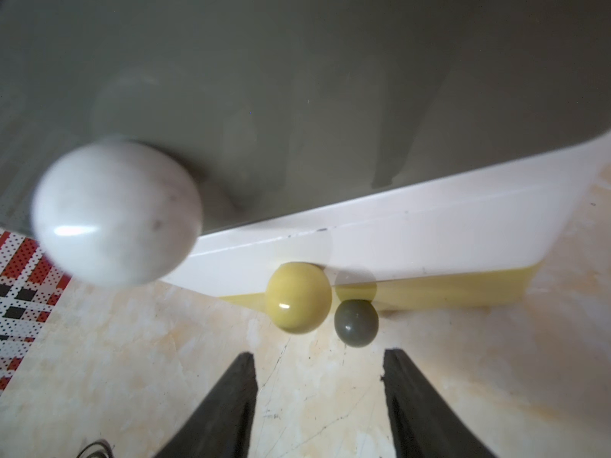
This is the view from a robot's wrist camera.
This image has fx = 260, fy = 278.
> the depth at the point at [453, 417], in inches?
Approximately 2.6 inches
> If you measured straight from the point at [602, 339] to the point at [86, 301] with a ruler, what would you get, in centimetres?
Approximately 60.8 centimetres
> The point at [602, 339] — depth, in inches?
Approximately 5.1 inches
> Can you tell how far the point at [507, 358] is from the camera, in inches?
Approximately 5.8 inches
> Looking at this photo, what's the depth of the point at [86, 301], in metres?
Approximately 0.442 metres
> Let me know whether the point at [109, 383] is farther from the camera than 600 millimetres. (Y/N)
N
